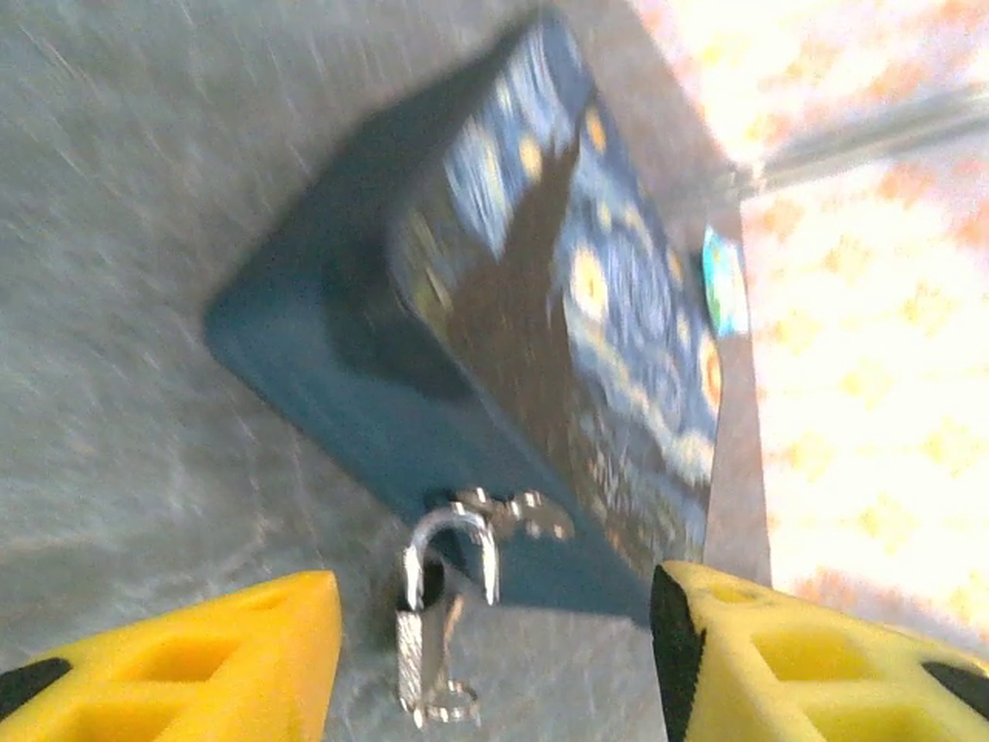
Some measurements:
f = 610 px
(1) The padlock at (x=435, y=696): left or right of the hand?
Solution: Left.
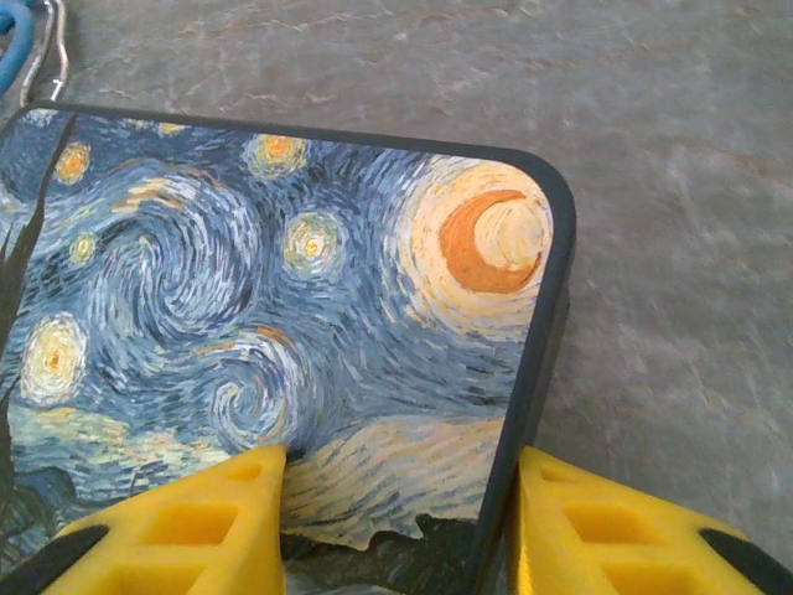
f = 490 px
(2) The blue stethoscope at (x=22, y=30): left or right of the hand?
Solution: Left.
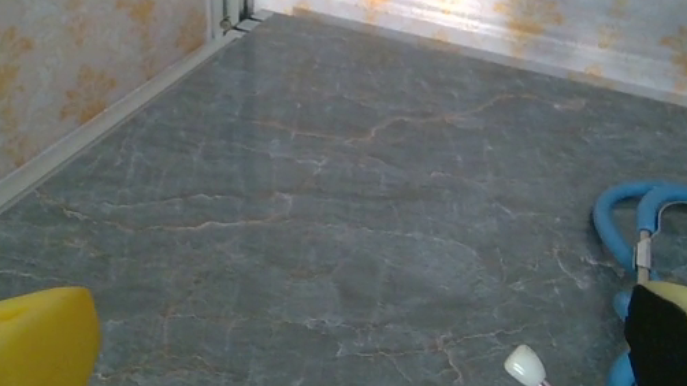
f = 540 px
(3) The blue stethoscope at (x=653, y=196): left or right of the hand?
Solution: Right.
